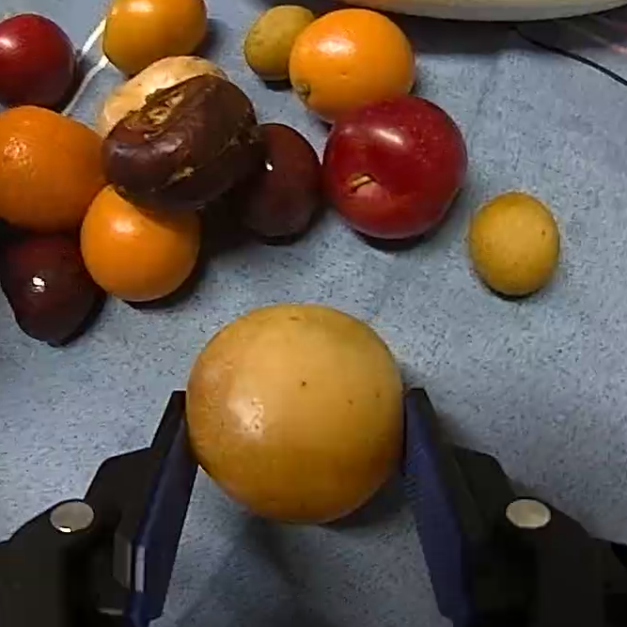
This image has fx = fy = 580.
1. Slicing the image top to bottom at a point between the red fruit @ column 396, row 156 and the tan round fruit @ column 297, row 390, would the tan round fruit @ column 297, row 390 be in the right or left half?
Left.
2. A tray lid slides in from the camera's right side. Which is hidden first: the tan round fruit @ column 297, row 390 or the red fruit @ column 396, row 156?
The red fruit.
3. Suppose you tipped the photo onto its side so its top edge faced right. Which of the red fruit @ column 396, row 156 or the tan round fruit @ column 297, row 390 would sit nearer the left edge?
The tan round fruit.
